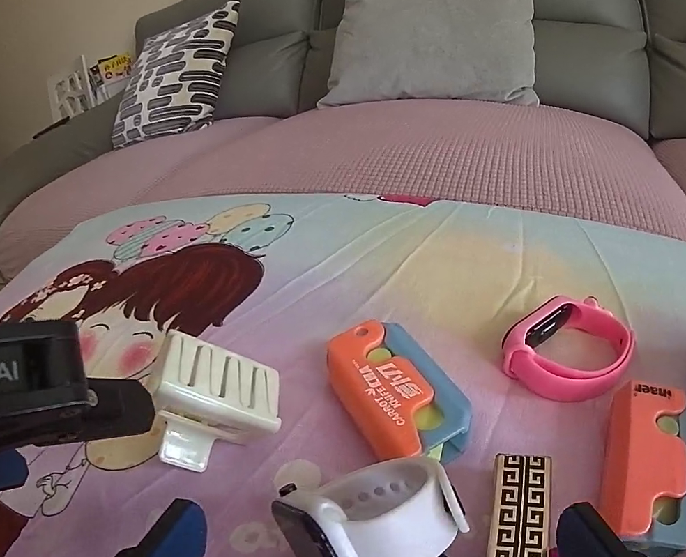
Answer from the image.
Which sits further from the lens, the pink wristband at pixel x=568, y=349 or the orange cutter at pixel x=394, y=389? the pink wristband
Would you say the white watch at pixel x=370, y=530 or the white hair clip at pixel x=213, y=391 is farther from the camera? the white hair clip
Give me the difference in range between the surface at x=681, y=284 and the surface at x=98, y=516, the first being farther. 0.060 m
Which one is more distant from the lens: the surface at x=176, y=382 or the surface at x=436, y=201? the surface at x=436, y=201
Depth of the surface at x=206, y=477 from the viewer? 0.160 m
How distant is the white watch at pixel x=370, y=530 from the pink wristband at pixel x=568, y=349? 0.141 m
